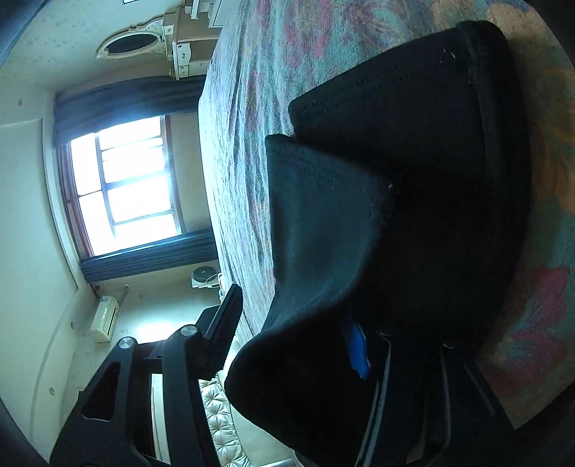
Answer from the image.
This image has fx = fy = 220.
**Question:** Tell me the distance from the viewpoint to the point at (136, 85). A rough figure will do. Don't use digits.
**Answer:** One hundred ninety-two centimetres

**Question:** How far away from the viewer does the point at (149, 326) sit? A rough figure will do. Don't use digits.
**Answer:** Two hundred twenty-six centimetres

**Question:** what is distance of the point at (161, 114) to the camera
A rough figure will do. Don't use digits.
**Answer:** Two hundred twenty-six centimetres

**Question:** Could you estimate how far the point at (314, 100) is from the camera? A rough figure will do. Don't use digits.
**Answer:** Fourteen centimetres

